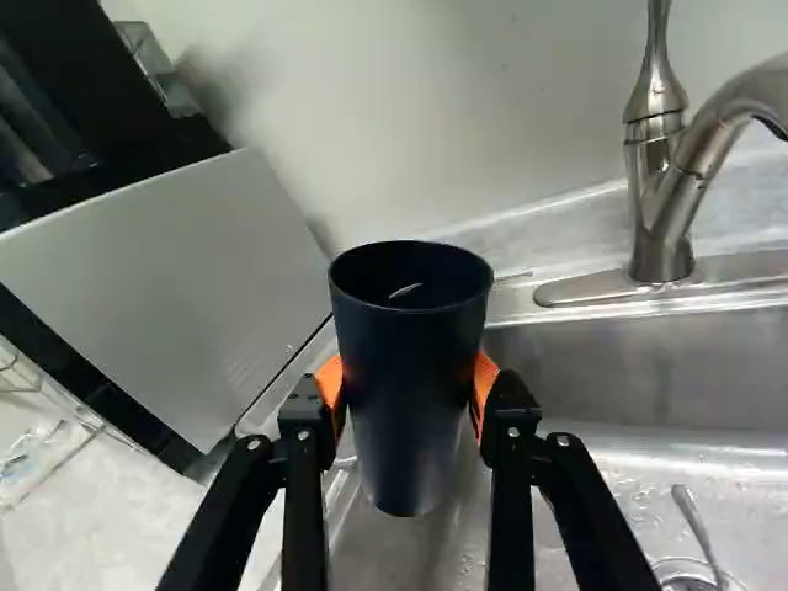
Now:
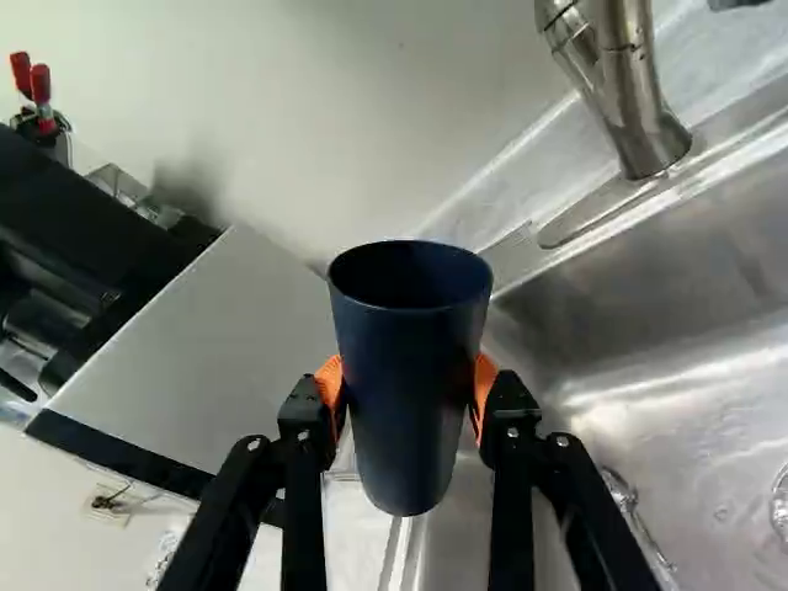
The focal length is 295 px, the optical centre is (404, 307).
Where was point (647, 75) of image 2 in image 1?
[693, 202]
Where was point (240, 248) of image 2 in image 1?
[247, 173]
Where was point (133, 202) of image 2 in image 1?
[146, 72]
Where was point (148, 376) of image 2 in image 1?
[96, 264]
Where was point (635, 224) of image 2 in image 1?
[622, 317]
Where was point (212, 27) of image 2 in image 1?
out of view
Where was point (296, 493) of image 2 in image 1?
on the gripper
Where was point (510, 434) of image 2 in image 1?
on the gripper
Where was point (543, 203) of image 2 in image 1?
[547, 263]
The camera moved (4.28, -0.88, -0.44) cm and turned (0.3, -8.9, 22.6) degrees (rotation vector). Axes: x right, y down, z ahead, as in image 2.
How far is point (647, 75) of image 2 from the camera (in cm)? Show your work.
In image 1: (693, 202)
Lens distortion: too large to triangulate
Estimated depth ≈ 20.2 cm
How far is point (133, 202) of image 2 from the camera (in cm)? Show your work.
In image 1: (146, 72)
Lens distortion: too large to triangulate
Estimated depth ≈ 46.8 cm
